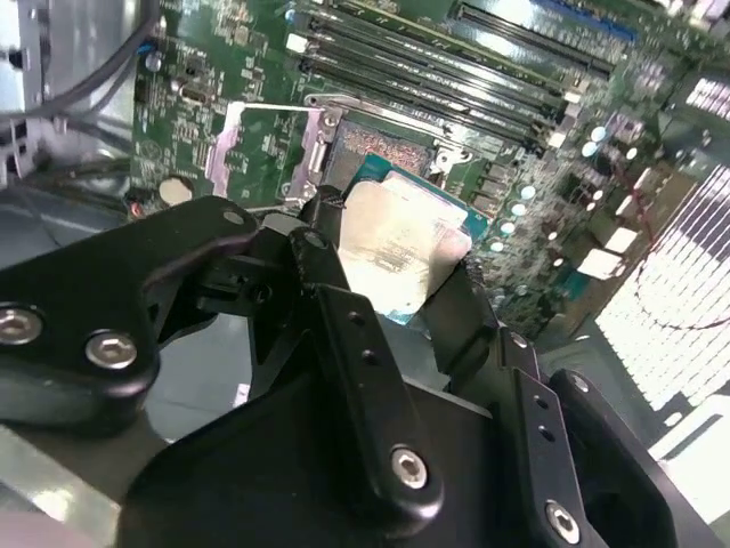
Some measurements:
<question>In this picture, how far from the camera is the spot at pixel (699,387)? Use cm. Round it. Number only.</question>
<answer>21</answer>
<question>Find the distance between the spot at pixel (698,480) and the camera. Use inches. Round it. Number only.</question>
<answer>8</answer>
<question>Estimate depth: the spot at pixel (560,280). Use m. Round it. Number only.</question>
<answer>0.32</answer>
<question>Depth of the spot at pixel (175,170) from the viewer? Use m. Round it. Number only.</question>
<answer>0.28</answer>
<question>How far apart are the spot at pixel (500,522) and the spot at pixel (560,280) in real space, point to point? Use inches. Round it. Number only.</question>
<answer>11</answer>
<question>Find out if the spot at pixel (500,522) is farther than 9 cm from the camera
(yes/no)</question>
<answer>No.</answer>
